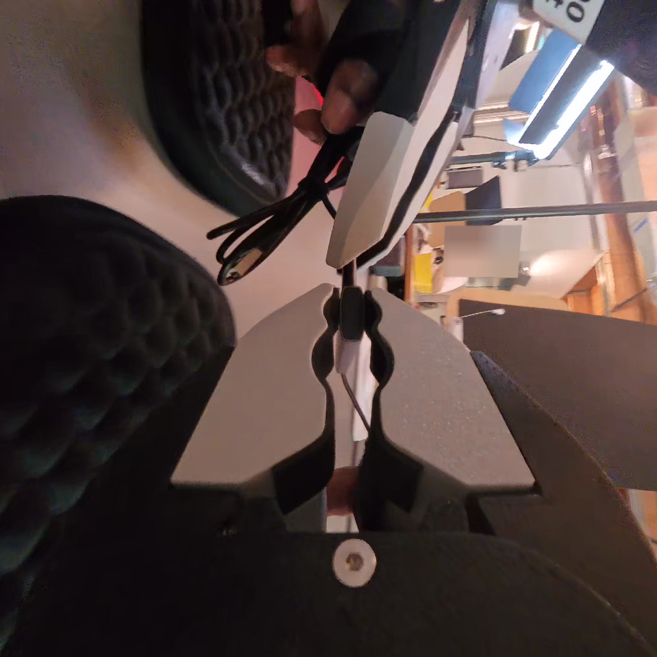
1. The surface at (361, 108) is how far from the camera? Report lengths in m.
Approx. 0.129 m.
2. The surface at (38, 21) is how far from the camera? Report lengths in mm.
Approx. 116 mm.
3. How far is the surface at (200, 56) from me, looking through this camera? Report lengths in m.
Approx. 0.160 m.
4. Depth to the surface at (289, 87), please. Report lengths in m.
Approx. 0.250 m.
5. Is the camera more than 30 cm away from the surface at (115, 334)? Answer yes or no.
No.
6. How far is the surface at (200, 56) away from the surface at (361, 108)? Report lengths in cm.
Approx. 8.5 cm.
